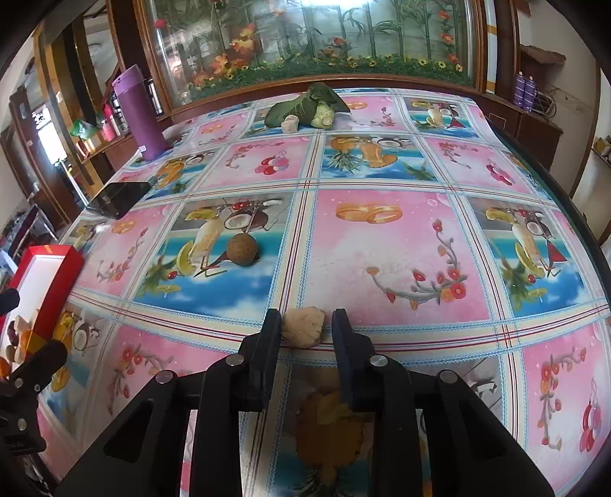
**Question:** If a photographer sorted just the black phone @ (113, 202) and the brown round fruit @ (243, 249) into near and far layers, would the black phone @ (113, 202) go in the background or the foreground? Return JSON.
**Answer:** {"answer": "the background"}

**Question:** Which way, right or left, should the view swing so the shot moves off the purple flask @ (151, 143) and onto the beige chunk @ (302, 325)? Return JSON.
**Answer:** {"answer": "right"}

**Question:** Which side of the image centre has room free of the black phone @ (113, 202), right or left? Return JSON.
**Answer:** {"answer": "right"}

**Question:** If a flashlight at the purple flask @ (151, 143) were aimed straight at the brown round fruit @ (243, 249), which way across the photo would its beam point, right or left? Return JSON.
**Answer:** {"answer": "right"}

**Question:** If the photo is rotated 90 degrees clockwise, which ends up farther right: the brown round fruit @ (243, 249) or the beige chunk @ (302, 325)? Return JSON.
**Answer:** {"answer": "the brown round fruit"}

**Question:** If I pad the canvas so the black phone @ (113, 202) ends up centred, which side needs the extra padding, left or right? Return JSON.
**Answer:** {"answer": "left"}

